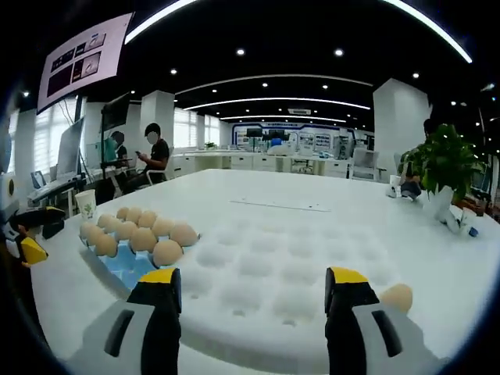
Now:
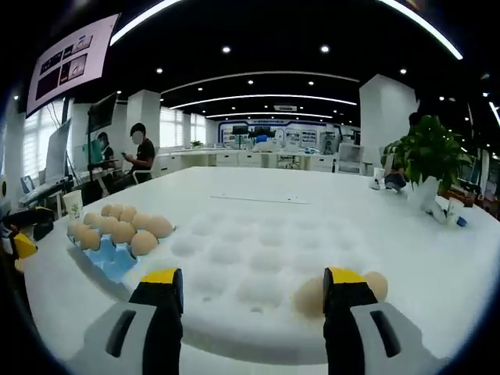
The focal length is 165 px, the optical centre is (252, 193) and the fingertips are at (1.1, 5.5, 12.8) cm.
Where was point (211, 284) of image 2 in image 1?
[243, 298]
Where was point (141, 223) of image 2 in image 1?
[162, 229]
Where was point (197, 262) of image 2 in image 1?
[227, 274]
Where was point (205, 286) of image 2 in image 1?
[234, 299]
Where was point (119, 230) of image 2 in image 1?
[139, 237]
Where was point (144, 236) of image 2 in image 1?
[168, 245]
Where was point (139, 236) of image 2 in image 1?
[162, 244]
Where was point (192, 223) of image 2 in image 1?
[217, 230]
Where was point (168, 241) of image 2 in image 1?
[193, 250]
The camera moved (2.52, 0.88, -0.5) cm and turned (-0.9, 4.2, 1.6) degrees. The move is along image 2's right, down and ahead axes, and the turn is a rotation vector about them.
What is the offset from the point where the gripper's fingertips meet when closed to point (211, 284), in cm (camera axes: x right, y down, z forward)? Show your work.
Same point in image 1: (243, 298)
Lens distortion: too large to triangulate
Depth ≈ 14.1 cm
Right of the camera ≈ -4.1 cm
Down from the camera ≈ 8.9 cm
Offset = (right, down, depth) − fingertips = (-4.1, 8.9, 14.1) − (1.1, 5.5, 12.8) = (-5.2, 3.4, 1.3) cm
Between the fingers? no
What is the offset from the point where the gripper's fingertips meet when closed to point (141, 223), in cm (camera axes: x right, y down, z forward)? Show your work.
Same point in image 1: (162, 229)
Lens distortion: too large to triangulate
Depth ≈ 21.8 cm
Right of the camera ≈ -17.9 cm
Down from the camera ≈ 4.7 cm
Offset = (right, down, depth) − fingertips = (-17.9, 4.7, 21.8) − (1.1, 5.5, 12.8) = (-19.0, -0.8, 9.0) cm
Between the fingers? no
